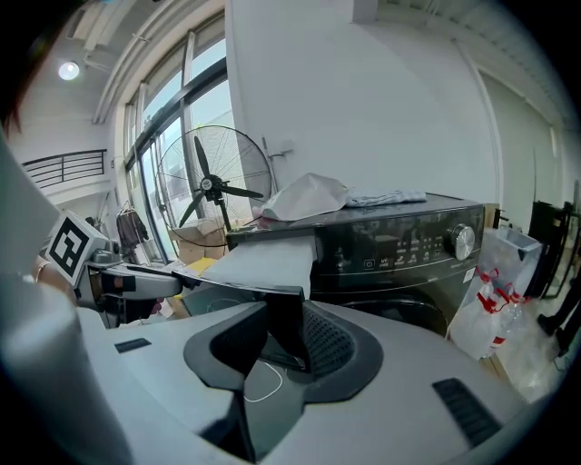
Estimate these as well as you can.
* **distance camera to pixel (181, 188):** 60.6 inches
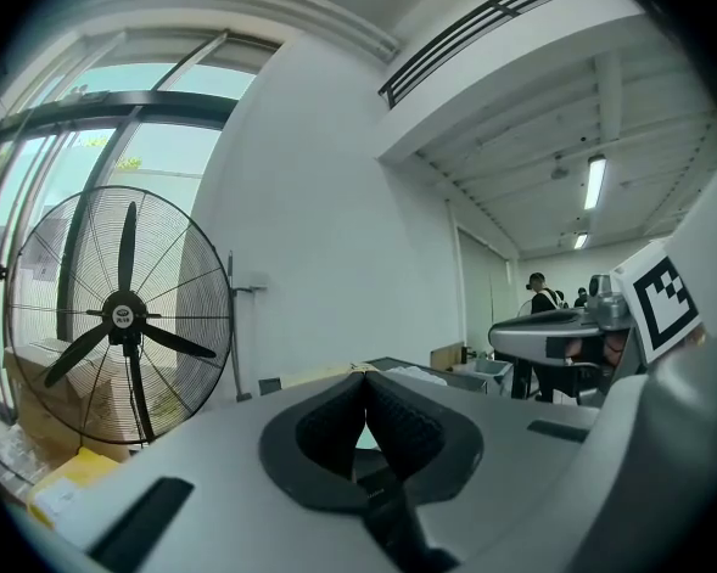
* **distance camera to pixel (369, 253):** 47.3 inches
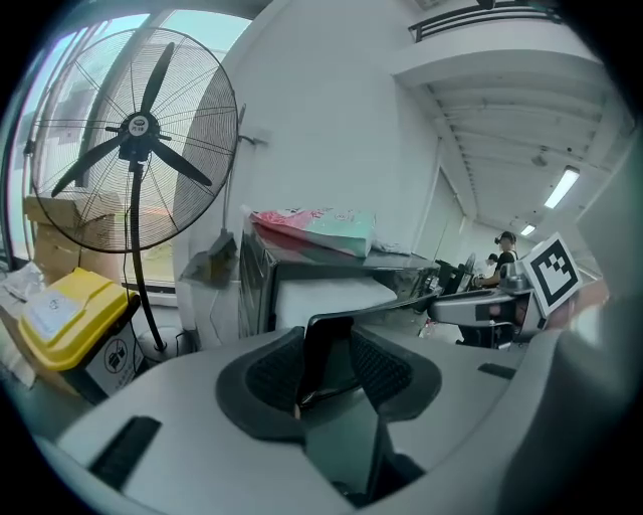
* **distance camera to pixel (212, 269):** 21.7 inches
